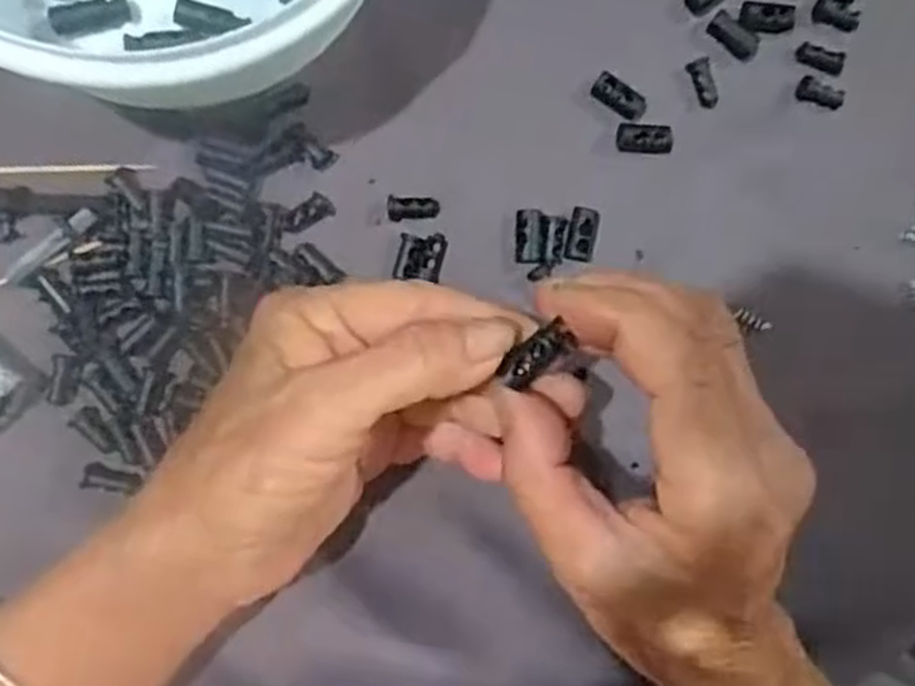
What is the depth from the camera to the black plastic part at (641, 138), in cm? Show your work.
Edge pixels: (615, 137), (673, 141)
Real size across the line of sight ≈ 2.1 cm
Size in pixels = √((673 - 615)² + (141 - 137)²) = 58 px
Focal length ≈ 870 px
Distance from the camera = focal length · real size / size in pixels = 870 · 2.1 / 58 = 31.5 cm
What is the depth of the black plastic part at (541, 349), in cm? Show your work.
Edge pixels: (503, 381), (568, 328)
Real size across the line of sight ≈ 2.4 cm
Size in pixels = √((568 - 503)² + (381 - 328)²) = 84 px
Distance from the camera = focal length · real size / size in pixels = 870 · 2.4 / 84 = 24.9 cm
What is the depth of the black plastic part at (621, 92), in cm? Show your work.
Edge pixels: (595, 80), (643, 114)
Real size across the line of sight ≈ 2.1 cm
Size in pixels = √((643 - 595)² + (114 - 80)²) = 59 px
Distance from the camera = focal length · real size / size in pixels = 870 · 2.1 / 59 = 31.0 cm
